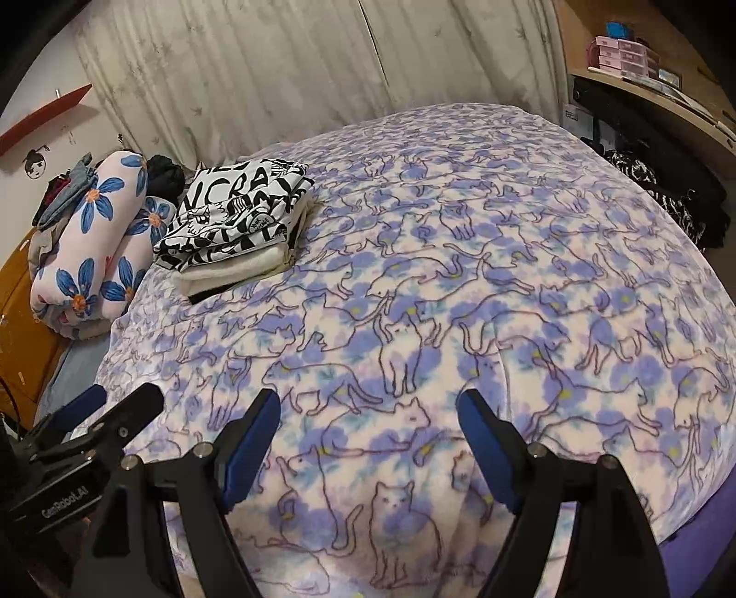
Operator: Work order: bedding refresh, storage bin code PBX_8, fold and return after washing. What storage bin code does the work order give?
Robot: The storage bin code is PBX_8.
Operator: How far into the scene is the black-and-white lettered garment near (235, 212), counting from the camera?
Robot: 19 inches
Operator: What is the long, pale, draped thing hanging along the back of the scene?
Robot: It is a set of curtains.
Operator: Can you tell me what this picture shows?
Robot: It shows a bed covered with a cat-patterned blanket, with folded fabric and rolled bedding on the left, curtains behind, and dark gripper jaws in the foreground.
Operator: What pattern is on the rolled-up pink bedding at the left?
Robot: It has large blue flowers with orange centres.
